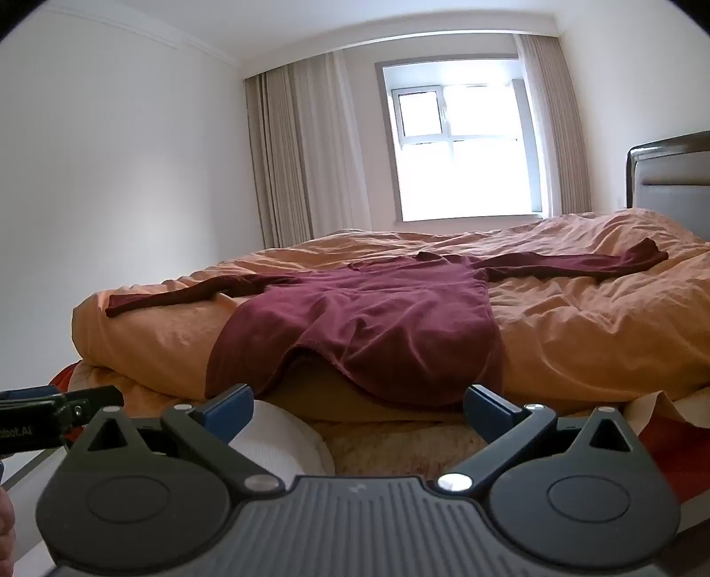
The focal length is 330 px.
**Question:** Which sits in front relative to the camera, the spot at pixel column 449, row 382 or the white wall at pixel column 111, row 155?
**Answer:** The spot at pixel column 449, row 382.

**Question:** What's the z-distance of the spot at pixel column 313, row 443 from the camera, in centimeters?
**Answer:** 28.8 centimeters.

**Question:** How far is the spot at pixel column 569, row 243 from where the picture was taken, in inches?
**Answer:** 28.8 inches.

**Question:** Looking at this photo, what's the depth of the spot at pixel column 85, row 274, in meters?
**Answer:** 1.380 meters.

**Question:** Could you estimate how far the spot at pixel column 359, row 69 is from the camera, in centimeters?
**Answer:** 268.1 centimeters.

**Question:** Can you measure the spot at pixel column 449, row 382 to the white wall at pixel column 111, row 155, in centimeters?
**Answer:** 225.5 centimeters.

